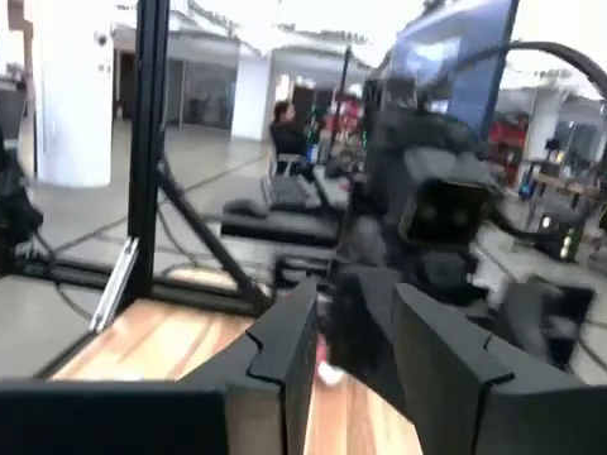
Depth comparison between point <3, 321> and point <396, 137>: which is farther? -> Point <3, 321>.
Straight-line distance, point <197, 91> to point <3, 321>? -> 4134 mm.
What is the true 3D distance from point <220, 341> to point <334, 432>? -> 228 mm.
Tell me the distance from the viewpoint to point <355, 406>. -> 532 mm.
